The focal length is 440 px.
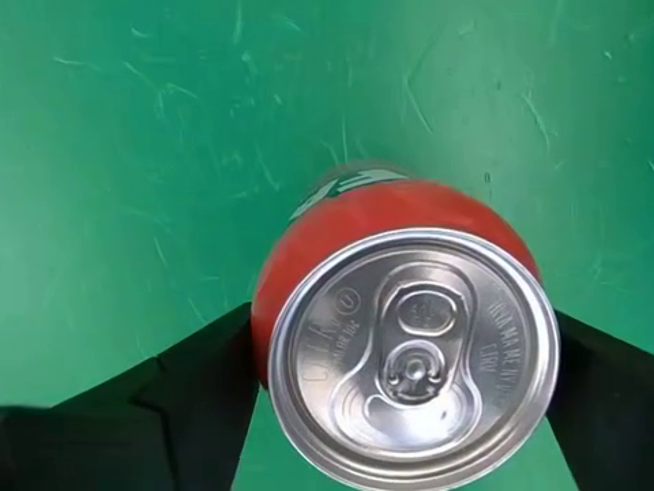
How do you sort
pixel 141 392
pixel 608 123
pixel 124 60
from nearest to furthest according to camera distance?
pixel 141 392 → pixel 608 123 → pixel 124 60

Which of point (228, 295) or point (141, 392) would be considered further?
point (228, 295)

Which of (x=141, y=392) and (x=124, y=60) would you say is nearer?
(x=141, y=392)

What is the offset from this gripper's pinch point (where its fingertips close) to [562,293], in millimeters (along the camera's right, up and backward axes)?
(86, -3, -78)

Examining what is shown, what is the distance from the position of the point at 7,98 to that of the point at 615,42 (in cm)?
27.7

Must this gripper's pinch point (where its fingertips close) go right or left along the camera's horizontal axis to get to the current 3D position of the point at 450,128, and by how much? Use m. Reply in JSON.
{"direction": "right", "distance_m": 0.036}

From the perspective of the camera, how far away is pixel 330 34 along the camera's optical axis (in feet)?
0.629

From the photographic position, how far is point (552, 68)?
0.584 feet

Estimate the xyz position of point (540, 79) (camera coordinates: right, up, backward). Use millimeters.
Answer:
(90, 70, -179)

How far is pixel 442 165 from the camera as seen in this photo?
190 mm

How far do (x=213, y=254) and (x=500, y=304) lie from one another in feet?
0.528

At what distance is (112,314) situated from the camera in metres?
0.223

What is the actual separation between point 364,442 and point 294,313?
2.7 cm

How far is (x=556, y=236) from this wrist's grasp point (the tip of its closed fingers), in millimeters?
115

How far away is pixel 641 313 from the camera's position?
0.597ft

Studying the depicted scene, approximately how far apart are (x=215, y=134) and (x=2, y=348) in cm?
15.9

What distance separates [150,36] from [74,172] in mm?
74

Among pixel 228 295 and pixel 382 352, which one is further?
pixel 228 295

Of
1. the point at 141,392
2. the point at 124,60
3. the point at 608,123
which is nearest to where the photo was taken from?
the point at 141,392

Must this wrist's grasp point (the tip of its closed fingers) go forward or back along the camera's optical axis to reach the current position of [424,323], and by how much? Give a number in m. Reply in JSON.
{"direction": "back", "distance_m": 0.034}

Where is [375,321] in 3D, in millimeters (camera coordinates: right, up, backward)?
(8, -13, -74)

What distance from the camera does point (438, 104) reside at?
18.7 centimetres

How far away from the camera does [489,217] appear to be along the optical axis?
0.248 ft

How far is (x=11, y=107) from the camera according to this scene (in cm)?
22.0

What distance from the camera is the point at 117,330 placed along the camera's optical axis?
0.224 m

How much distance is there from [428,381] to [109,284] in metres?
0.192

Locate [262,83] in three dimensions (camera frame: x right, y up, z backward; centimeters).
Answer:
(-2.9, 7.3, -19.9)
